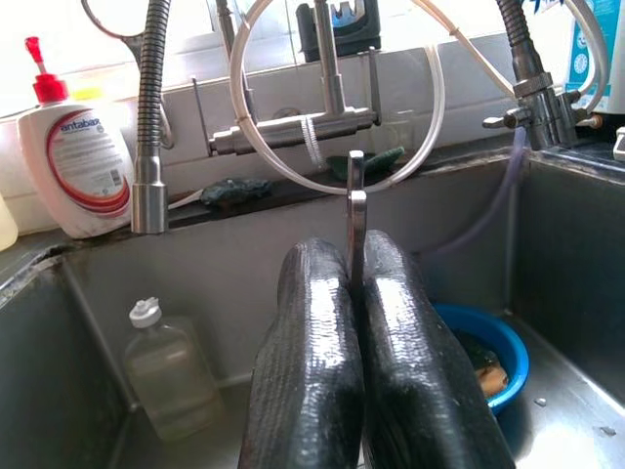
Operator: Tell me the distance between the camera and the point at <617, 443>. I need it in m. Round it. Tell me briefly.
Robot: Around 0.34 metres.
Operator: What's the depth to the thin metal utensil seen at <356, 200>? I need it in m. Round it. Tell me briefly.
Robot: Estimated at 0.07 metres.
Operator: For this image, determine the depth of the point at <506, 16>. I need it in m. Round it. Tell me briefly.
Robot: Roughly 0.27 metres from the viewpoint.
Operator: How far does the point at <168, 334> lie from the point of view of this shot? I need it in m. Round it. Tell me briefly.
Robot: I'd say 0.39 metres.
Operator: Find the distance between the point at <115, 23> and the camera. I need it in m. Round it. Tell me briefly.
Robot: Around 0.39 metres.
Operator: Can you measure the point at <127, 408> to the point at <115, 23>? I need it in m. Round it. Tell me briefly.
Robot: My estimate is 0.42 metres.
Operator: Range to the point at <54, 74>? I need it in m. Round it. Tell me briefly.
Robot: Maybe 0.37 metres.
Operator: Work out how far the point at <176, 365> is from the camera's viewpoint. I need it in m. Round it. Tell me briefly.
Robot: Close to 0.39 metres.
